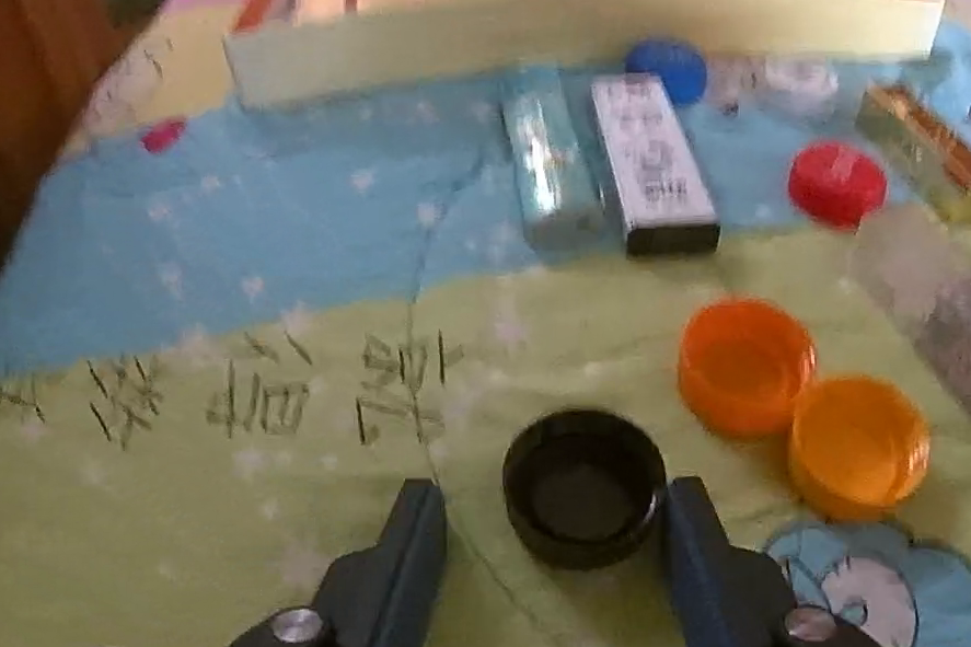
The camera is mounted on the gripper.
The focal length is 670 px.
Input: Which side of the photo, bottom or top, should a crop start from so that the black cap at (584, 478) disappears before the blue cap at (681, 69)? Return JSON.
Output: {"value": "bottom"}
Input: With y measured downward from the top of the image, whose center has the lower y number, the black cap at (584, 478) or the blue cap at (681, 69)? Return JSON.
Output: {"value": "the blue cap"}
